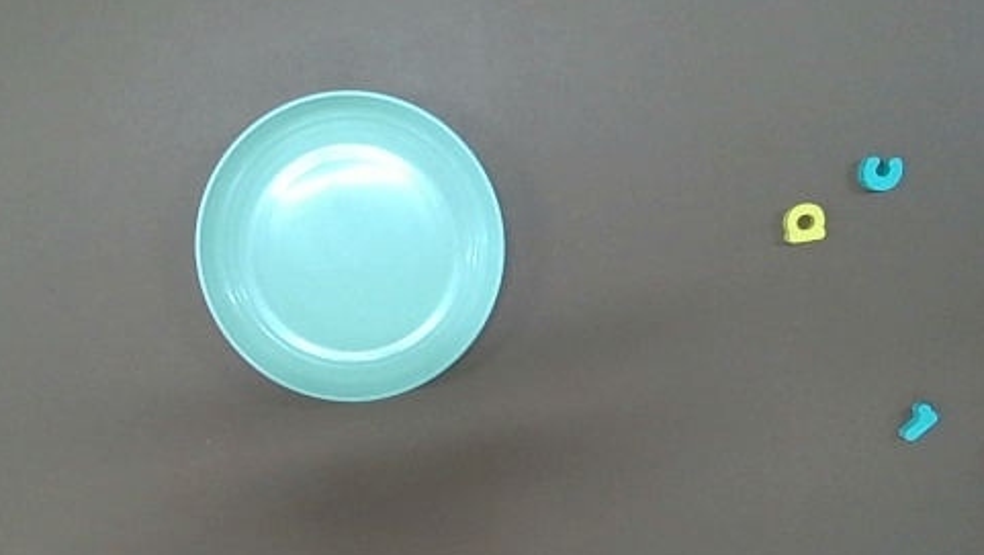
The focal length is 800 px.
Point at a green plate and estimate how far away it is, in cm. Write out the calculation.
Location: (352, 246)
Endpoints: (349, 91), (349, 402)
Span in pixels = 402 - 91 = 311 px
True span ≈ 20.0 cm
Distance = focal length · true span / span in pixels = 800 · 20.0 / 311 = 51.4 cm
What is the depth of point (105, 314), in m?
0.543
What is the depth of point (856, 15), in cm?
49.7
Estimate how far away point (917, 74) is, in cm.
50.3
